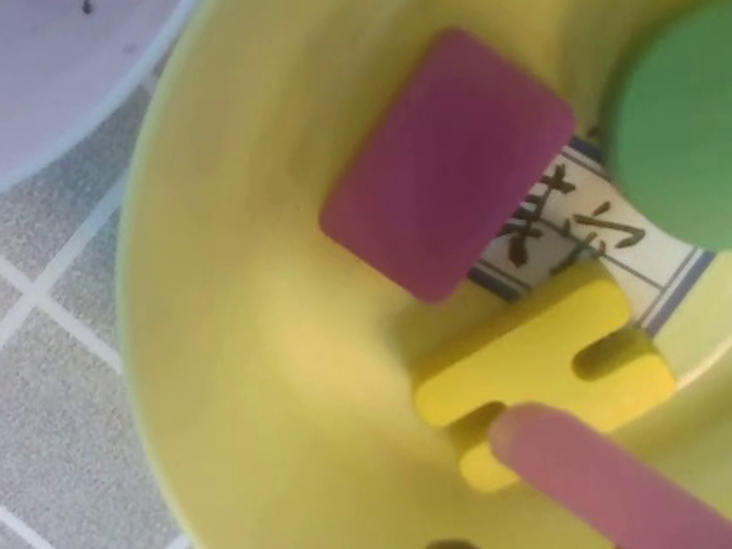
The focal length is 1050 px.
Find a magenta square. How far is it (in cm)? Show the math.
Position in the image: (448, 162)
Edge pixels: (376, 269), (517, 68)
Apparent size = √((517 − 376)² + (269 − 68)²) = 246 px
Real size ≈ 3.3 cm
Distance = focal length × real size / apparent size = 1050 × 3.3 / 246 = 14.1 cm
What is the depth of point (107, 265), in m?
0.176
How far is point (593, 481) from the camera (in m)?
0.113
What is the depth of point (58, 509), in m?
0.195
